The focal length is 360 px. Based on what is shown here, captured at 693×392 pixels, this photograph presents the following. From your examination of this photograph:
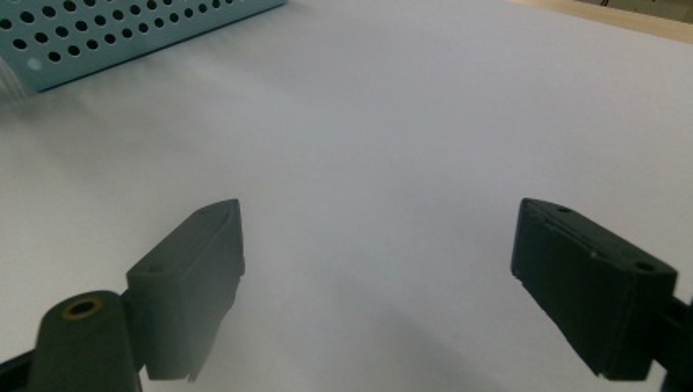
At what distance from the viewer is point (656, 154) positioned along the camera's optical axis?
0.200 metres

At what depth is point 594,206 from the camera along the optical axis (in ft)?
0.589

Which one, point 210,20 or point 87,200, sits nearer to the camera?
point 87,200

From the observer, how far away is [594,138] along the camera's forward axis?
0.700 ft

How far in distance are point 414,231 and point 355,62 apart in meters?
0.178

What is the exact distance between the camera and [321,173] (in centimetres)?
21.2

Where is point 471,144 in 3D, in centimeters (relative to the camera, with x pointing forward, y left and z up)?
(21.9, -7.7, 3.1)

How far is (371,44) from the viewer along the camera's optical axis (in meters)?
0.318

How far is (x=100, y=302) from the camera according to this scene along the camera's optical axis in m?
0.061

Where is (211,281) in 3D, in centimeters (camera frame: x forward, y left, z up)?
(7.7, 2.9, -1.9)

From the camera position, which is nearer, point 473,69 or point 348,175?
point 348,175

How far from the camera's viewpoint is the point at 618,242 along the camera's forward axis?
7.4cm

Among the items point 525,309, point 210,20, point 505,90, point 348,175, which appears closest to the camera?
point 525,309

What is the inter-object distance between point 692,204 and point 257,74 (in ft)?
0.968

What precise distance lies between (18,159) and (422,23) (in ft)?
1.126

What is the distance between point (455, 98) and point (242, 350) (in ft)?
0.683

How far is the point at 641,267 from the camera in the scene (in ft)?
0.217

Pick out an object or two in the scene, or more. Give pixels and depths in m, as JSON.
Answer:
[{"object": "basket", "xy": [123, 31], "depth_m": 0.314}]
